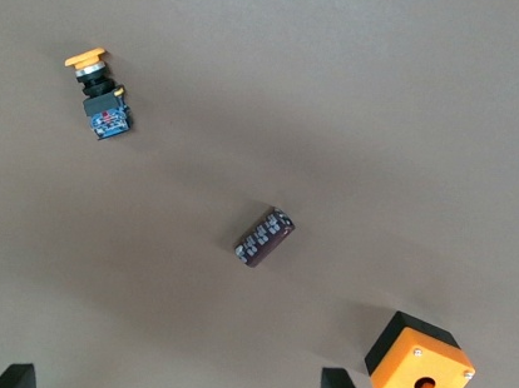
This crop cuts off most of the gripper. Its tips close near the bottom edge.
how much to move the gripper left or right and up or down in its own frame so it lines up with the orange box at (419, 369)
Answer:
221 mm right, then 146 mm down
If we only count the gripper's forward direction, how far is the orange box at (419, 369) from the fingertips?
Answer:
about 309 mm
